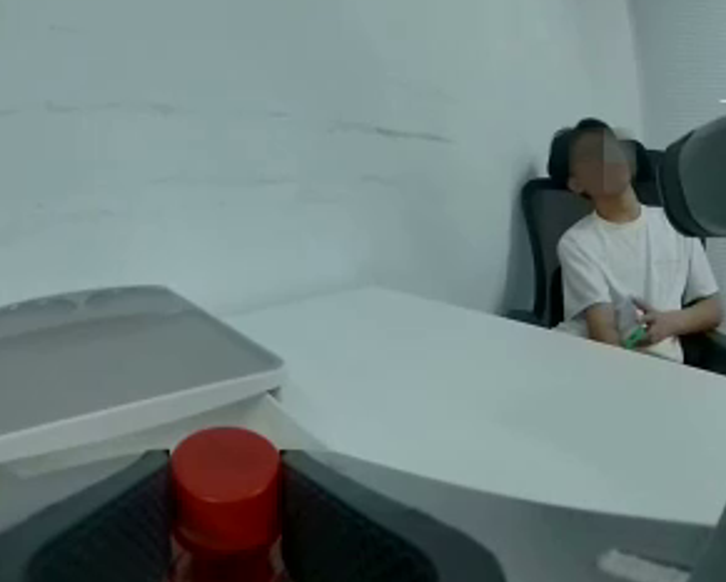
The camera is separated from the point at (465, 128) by 98.7 centimetres.
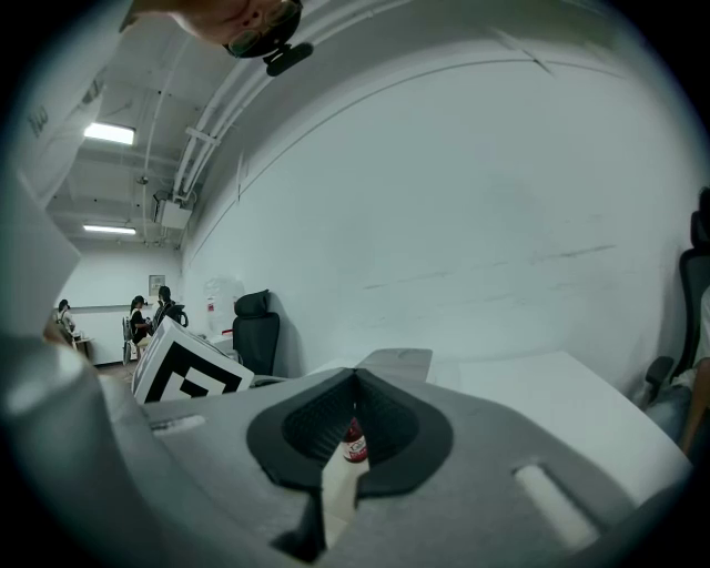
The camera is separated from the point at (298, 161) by 90.4 centimetres.
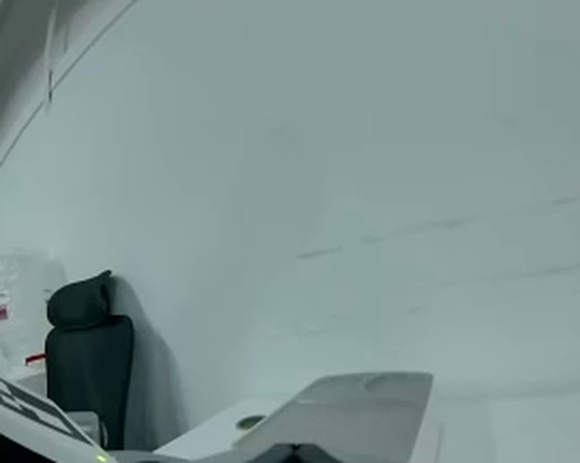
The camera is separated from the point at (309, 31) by 69.5 centimetres.
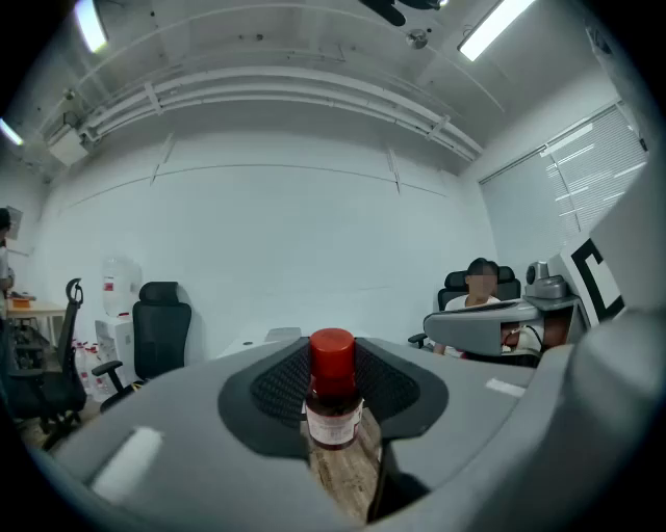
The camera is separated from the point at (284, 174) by 121.4 centimetres.
